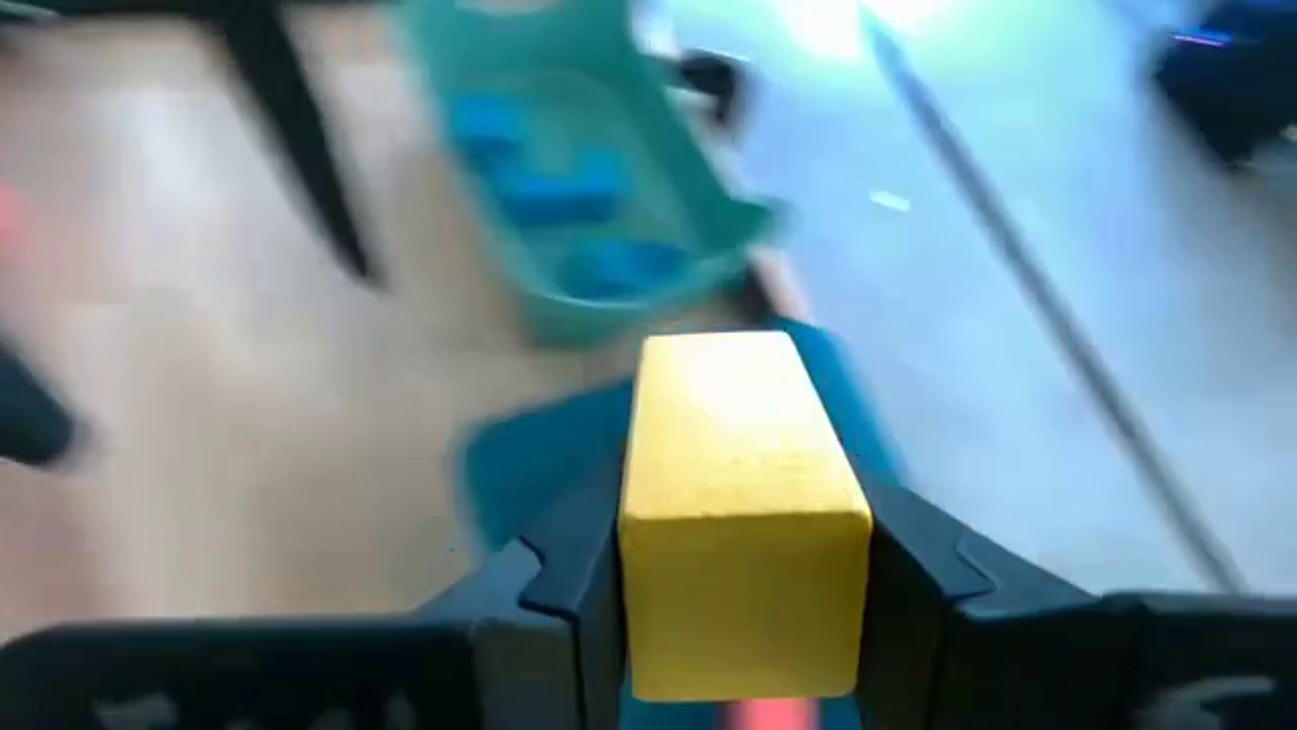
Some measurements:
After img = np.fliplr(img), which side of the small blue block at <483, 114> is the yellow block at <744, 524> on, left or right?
Left.
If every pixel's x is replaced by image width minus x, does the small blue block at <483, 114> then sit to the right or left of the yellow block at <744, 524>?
Right.
